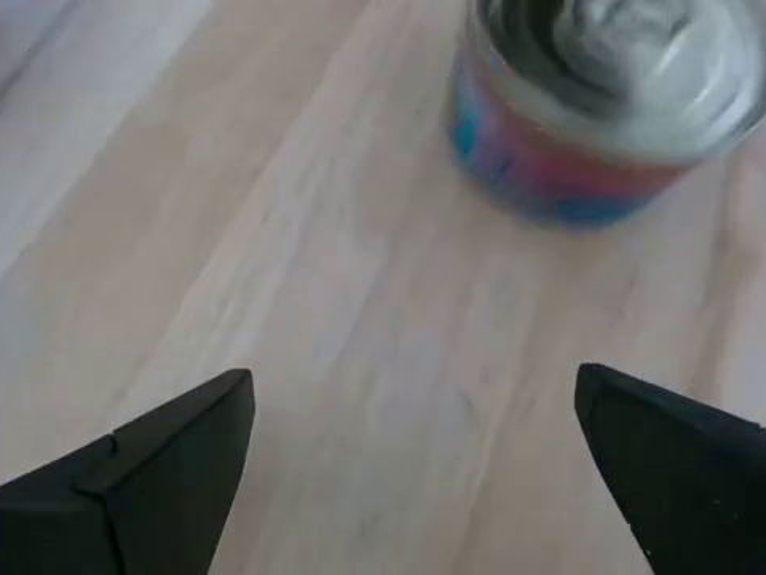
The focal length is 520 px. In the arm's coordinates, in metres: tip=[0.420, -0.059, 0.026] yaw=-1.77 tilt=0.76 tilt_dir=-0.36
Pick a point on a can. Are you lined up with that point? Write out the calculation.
Can: at (615, 88)
Spot straight below the gripper: (388, 409)
Gap right in the image: about 0.051 m
Gap up in the image: about 0.071 m
Image right, in the arm's axes = (cos(yaw), sin(yaw)) = (cos(-1.77), sin(-1.77)) = (-0.198, -0.980)
Image up, in the arm's axes = (-sin(yaw), cos(yaw)) = (0.980, -0.198)
Move = gap right * image right + gap up * image up = 0.051 * (-0.198, -0.980) + 0.071 * (0.980, -0.198) = (0.059, -0.064) m
New position = tip + move = (0.420, -0.059) + (0.059, -0.064) = (0.479, -0.123) m
Length of the move = sqrt(0.059^2 + (-0.064)^2) = 0.087 m
Lined up (within 0.02 m)? 0.087 >= 0.02, so no
